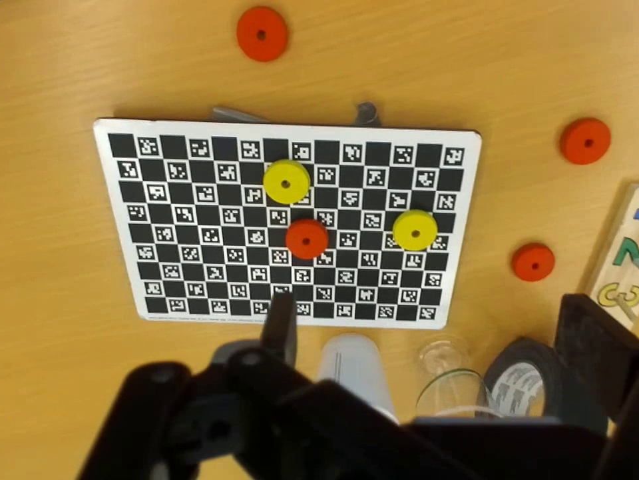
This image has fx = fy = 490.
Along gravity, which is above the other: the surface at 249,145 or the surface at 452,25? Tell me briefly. Of the surface at 249,145 and the surface at 452,25, the surface at 249,145 is higher.
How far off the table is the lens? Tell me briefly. The camera is 39.0 cm above the table.
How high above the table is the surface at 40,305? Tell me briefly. Measured up from the table, the surface at 40,305 is at 0.0 cm.
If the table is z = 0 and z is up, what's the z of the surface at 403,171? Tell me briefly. The surface at 403,171 is 1.9 cm above the table.
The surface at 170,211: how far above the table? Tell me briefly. Measured up from the table, the surface at 170,211 is at 1.6 cm.
